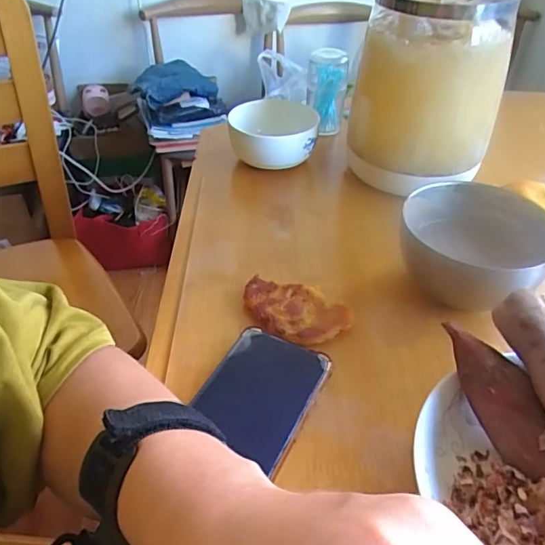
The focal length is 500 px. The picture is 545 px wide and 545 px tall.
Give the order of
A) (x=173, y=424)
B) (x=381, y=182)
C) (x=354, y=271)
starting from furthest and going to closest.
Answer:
(x=381, y=182)
(x=354, y=271)
(x=173, y=424)

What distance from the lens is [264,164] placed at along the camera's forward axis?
1.890 feet

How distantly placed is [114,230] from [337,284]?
1.228 m

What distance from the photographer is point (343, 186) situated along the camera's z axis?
1.856ft

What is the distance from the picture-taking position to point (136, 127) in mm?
1559

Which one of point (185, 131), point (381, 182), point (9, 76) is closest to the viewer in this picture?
point (381, 182)

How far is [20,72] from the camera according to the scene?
85.9 centimetres

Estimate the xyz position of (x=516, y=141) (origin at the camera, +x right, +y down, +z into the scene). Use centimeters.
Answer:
(33.6, -18.2, 68.6)

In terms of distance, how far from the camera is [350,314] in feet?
1.296

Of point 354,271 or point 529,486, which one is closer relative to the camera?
point 529,486

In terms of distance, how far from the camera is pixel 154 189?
63.46 inches

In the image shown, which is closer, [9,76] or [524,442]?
[524,442]

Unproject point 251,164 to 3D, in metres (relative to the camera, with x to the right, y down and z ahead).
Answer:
(-0.025, -0.129, 0.583)

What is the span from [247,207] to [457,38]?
10.18 inches

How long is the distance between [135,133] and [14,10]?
2.543 ft

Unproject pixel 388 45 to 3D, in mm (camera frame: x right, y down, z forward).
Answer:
(110, -215, 460)

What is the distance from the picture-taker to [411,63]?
45.6cm

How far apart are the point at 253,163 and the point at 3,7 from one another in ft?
1.823

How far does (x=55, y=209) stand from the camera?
101.5 centimetres

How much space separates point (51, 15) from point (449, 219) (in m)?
1.419

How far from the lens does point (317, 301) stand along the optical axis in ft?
1.327

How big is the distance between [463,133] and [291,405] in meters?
0.326

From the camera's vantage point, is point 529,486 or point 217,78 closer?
point 529,486
